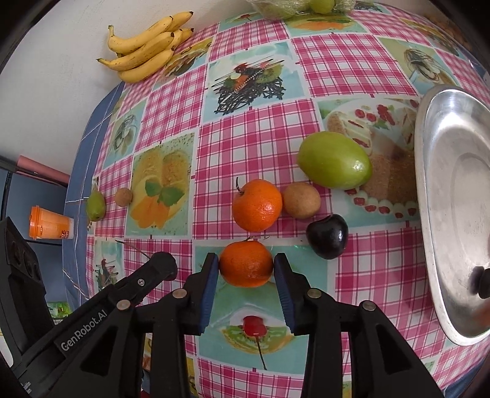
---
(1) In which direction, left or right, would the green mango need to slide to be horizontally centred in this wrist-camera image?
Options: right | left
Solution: left
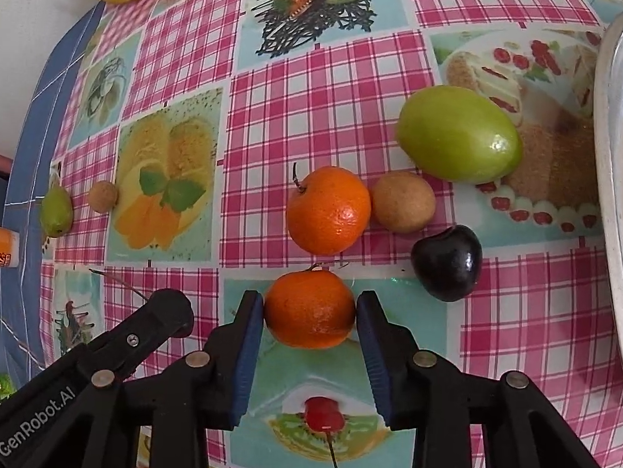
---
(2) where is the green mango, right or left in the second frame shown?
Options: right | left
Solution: right
